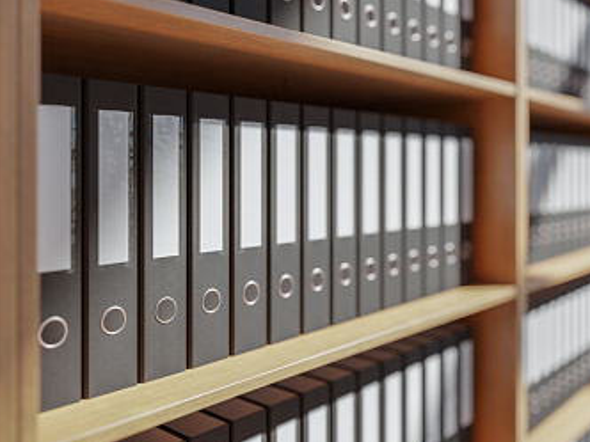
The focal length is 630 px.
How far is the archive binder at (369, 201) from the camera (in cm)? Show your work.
Opposite edges: (370, 112), (369, 313)
Real span ≈ 31.6 cm
Span in pixels = √((370 − 369)² + (313 − 112)²) = 201 px
Distance from the camera = focal length × real span ÷ span in pixels = 630 × 31.6 ÷ 201 = 99.0 cm
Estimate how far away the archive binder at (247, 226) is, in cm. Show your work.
Opposite edges: (250, 98), (248, 351)
Real span ≈ 32.4 cm
Span in pixels = √((250 − 248)² + (351 − 98)²) = 253 px
Distance from the camera = focal length × real span ÷ span in pixels = 630 × 32.4 ÷ 253 = 80.7 cm
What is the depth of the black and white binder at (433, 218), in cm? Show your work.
Opposite edges: (433, 121), (432, 293)
Real span ≈ 31.0 cm
Span in pixels = √((433 − 432)² + (293 − 121)²) = 172 px
Distance from the camera = focal length × real span ÷ span in pixels = 630 × 31.0 ÷ 172 = 113.5 cm
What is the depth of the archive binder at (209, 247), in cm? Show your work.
Opposite edges: (211, 93), (209, 363)
Real span ≈ 32.5 cm
Span in pixels = √((211 − 209)² + (363 − 93)²) = 270 px
Distance from the camera = focal length × real span ÷ span in pixels = 630 × 32.5 ÷ 270 = 75.8 cm
